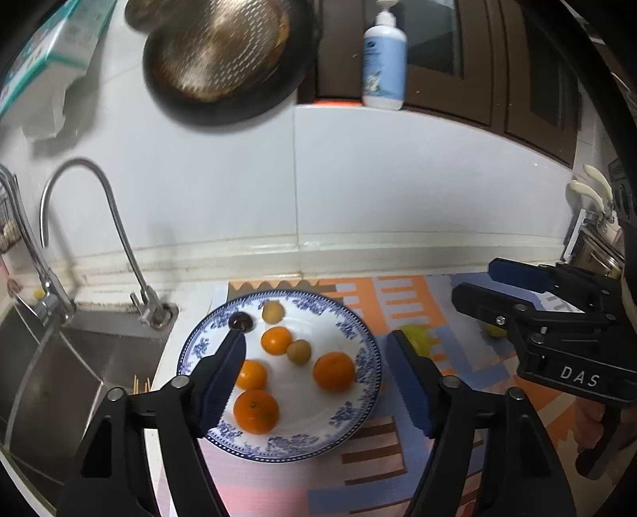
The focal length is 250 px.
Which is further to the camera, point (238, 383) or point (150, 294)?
point (150, 294)

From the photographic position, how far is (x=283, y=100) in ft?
0.793

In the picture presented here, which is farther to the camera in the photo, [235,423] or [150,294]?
[150,294]

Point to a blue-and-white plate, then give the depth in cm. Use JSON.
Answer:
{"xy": [358, 350], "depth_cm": 25.1}

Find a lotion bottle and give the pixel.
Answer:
(384, 59)

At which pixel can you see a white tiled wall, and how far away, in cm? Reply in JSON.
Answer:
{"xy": [358, 179], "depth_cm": 31.5}

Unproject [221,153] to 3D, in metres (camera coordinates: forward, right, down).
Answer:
(0.277, -0.123, -0.152)

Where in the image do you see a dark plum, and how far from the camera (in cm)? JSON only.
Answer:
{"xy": [241, 320], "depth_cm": 27.1}

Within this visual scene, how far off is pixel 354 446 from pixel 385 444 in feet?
0.094

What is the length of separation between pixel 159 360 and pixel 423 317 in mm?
354

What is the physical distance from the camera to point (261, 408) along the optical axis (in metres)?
0.174

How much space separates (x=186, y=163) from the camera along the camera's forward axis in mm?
277

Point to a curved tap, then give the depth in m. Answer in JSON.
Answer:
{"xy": [119, 226], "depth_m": 0.220}

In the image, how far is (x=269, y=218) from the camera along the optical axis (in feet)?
1.117

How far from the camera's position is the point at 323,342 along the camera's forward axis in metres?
0.267

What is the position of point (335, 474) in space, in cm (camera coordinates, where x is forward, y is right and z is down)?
(15.1, 1.7, 17.0)

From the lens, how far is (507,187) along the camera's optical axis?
0.324 metres

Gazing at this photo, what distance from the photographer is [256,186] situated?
12.20 inches

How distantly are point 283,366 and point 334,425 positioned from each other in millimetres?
86

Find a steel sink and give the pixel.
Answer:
(51, 370)

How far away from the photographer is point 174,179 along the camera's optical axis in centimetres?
28.7

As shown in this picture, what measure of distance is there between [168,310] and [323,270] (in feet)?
0.826

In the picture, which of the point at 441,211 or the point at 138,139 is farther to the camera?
the point at 441,211
